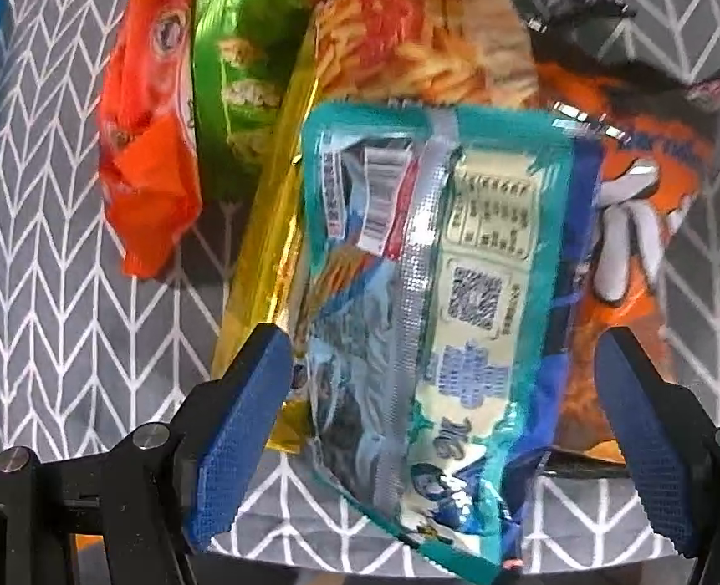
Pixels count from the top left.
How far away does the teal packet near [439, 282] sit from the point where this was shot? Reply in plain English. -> Measured from the camera, the teal packet near [439, 282] is 13.9 centimeters away.
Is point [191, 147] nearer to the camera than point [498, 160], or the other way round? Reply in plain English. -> When point [498, 160] and point [191, 147] are compared by distance to the camera, the closer is point [498, 160].
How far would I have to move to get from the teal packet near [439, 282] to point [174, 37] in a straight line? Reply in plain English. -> Straight-line distance, the teal packet near [439, 282] to point [174, 37]: 14.4 centimeters.
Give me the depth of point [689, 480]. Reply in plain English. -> In camera coordinates, point [689, 480] has a depth of 6.3 centimeters.
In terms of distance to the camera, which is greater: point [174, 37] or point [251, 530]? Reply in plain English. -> Comparing point [174, 37] with point [251, 530], the object at greater depth is point [251, 530].
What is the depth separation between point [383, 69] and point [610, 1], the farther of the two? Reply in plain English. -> The offset in depth of point [610, 1] relative to point [383, 69] is 3.0 centimeters.
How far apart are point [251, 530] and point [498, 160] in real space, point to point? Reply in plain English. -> The real-world distance between point [251, 530] and point [498, 160] is approximately 19.9 centimeters.
